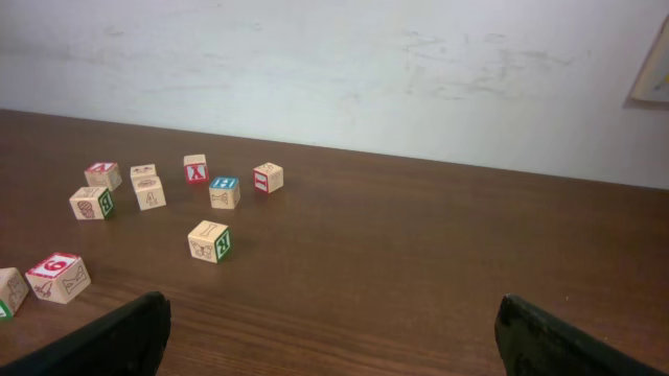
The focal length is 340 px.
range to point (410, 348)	11.0 in
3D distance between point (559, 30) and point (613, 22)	2.7 in
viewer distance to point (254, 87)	24.7 in
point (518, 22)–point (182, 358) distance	23.9 in
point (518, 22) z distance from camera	20.1 in
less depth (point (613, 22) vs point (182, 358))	point (182, 358)
